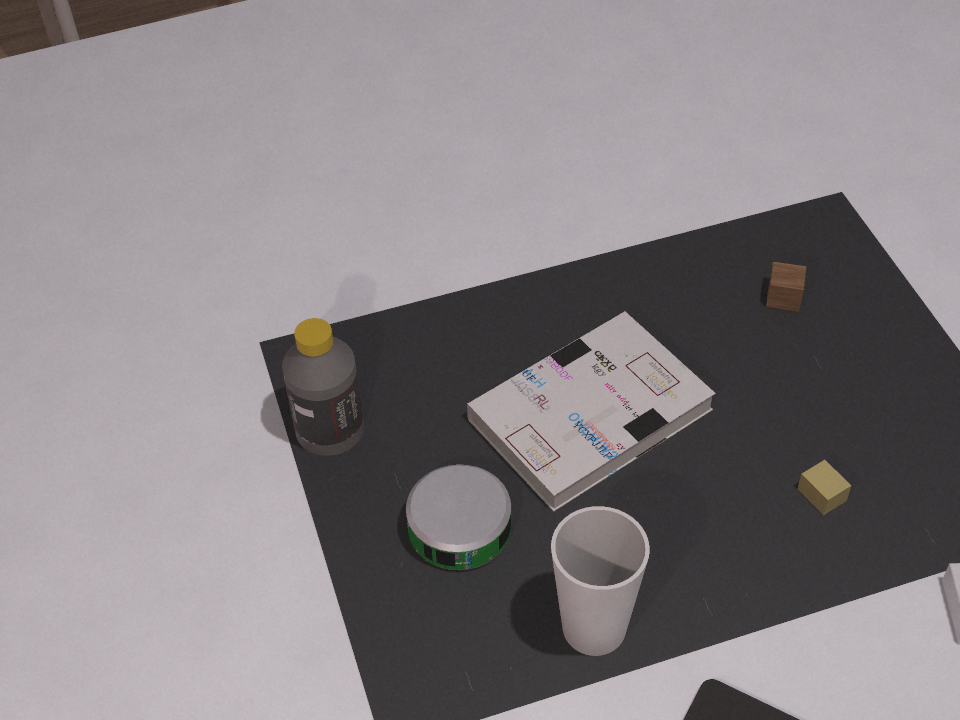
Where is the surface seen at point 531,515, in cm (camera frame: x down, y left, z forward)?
(12.9, -4.3, 115.2)

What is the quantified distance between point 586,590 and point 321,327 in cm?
31.2

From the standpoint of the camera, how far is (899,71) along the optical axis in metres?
1.516

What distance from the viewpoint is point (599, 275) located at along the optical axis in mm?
1327

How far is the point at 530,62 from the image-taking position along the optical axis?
1542 millimetres

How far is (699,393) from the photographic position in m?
1.201

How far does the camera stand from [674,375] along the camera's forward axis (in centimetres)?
121.4

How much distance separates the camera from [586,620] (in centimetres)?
101.7

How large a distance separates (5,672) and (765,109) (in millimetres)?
935

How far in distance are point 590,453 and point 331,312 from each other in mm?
299

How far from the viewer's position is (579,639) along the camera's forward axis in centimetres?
105.0

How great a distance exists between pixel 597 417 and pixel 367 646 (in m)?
0.278

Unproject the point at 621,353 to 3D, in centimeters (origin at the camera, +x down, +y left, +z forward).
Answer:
(-0.6, -12.5, 123.2)

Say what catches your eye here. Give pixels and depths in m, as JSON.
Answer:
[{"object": "block", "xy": [824, 487], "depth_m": 1.136}, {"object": "cup", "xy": [598, 561], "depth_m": 1.058}]

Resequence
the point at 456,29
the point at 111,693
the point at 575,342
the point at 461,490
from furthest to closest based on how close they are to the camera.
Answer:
the point at 456,29 → the point at 575,342 → the point at 461,490 → the point at 111,693

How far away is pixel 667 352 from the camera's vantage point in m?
1.232

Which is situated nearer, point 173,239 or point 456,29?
point 173,239
